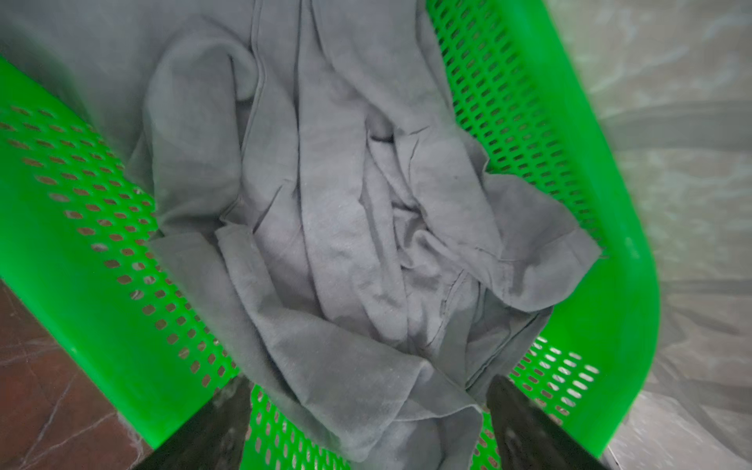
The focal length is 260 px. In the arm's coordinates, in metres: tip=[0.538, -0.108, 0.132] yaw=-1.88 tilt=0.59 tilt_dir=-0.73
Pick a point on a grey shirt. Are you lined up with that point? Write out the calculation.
Grey shirt: pixel (346, 244)
Spot straight below the gripper: (330, 326)
Error right in the picture ≈ 0.012 m
Error up in the picture ≈ 0.051 m
Picture right, in the arm's axes = (cos(yaw), sin(yaw)) = (cos(-1.88), sin(-1.88)) = (-0.304, -0.953)
Picture up, in the arm's axes = (-sin(yaw), cos(yaw)) = (0.953, -0.304)
Move = error right × picture right + error up × picture up = 0.012 × (-0.304, -0.953) + 0.051 × (0.953, -0.304) = (0.045, -0.027) m
Goal = tip + move = (0.538, -0.108) + (0.045, -0.027) = (0.583, -0.135) m
Length of the move = √(0.045² + (-0.027)²) = 0.052 m
Lined up (within 0.02 m)? 0.052 ≥ 0.02, so no
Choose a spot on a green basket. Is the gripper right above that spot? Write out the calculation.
Green basket: pixel (627, 285)
Spot straight below the gripper: (330, 326)
Error right in the picture ≈ 0.200 m
Error up in the picture ≈ 0.024 m
Picture right, in the arm's axes = (cos(yaw), sin(yaw)) = (cos(-1.88), sin(-1.88)) = (-0.304, -0.953)
Picture up, in the arm's axes = (-sin(yaw), cos(yaw)) = (0.953, -0.304)
Move = error right × picture right + error up × picture up = 0.200 × (-0.304, -0.953) + 0.024 × (0.953, -0.304) = (-0.038, -0.198) m
Goal = tip + move = (0.538, -0.108) + (-0.038, -0.198) = (0.500, -0.306) m
Length of the move = √((-0.038)² + (-0.198)²) = 0.202 m
Lined up (within 0.02 m)? 0.202 ≥ 0.02, so no
